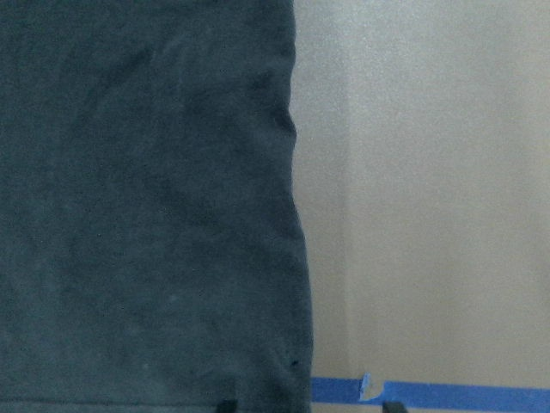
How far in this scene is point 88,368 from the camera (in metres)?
0.162

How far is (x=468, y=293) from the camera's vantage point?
16.7cm

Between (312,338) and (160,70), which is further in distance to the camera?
(160,70)

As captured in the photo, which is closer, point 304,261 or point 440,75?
point 304,261

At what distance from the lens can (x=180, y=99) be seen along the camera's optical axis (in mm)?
176

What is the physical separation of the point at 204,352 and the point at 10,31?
17.0 centimetres

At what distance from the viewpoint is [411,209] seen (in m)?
0.173

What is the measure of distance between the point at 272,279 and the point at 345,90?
0.091 meters

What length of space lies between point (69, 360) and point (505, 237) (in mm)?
190

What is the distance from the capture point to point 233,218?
16.4cm

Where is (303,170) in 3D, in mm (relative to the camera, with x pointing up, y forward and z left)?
(15, 177, -12)

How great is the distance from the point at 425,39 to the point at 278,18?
70 millimetres

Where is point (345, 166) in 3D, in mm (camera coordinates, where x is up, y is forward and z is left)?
(17, 176, -31)

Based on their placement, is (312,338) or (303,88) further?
(303,88)

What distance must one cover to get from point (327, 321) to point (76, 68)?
0.159 m

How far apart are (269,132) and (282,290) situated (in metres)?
0.065

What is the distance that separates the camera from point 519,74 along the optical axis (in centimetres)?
18.2

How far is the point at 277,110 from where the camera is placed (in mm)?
165

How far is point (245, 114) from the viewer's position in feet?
0.550

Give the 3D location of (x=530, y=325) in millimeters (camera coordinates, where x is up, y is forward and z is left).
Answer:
(-50, 165, -106)

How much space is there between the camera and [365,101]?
0.181m
